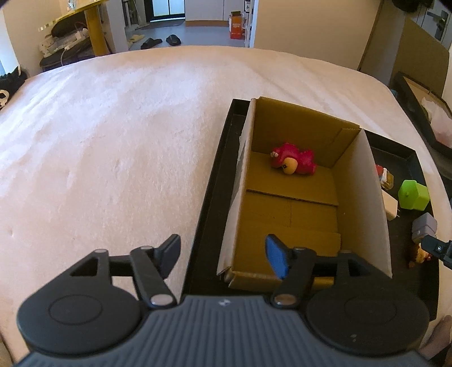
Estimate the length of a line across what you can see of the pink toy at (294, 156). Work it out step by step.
True size ≈ 3.6 cm
Endpoints: (289, 174), (297, 147)
Size in pixels = sqrt((297 - 289)^2 + (174 - 147)^2) = 28 px
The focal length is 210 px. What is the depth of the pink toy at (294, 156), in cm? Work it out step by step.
Depth = focal length * true size / size in pixels = 210 * 3.6 / 28 = 27.0 cm
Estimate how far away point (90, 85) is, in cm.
43.5
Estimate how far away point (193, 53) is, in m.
0.513
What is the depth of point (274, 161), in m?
0.261
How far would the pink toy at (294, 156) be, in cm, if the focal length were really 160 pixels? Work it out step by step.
Depth = focal length * true size / size in pixels = 160 * 3.6 / 28 = 20.6 cm
